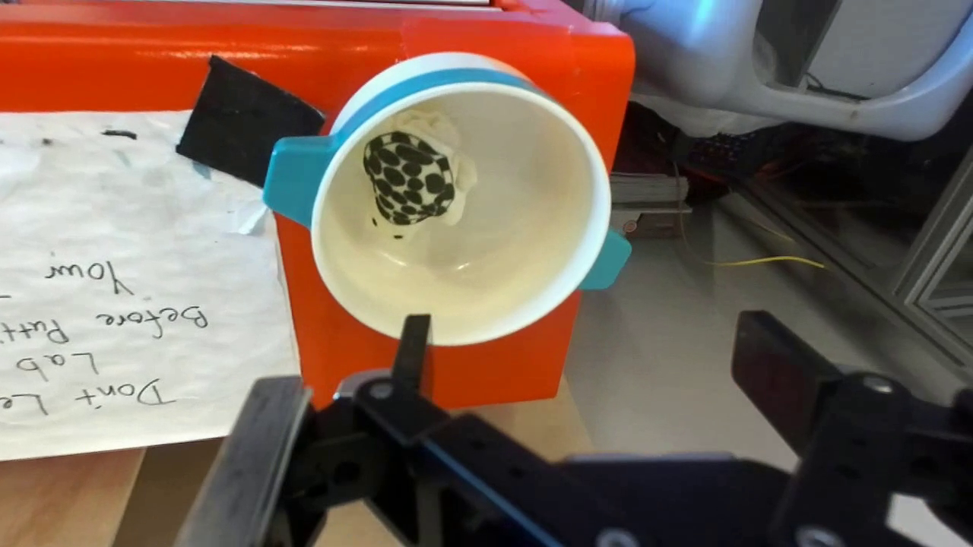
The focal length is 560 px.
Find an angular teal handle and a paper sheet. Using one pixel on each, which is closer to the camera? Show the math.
Angular teal handle: at (302, 156), depth ≈ 20.4 cm
Paper sheet: at (147, 327), depth ≈ 29.7 cm
Compare the depths: 20.4 < 29.7
Closer: angular teal handle
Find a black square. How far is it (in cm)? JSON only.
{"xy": [248, 112], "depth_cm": 24.3}
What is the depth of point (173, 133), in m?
0.243
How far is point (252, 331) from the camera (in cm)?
31.1
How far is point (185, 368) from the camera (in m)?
0.316
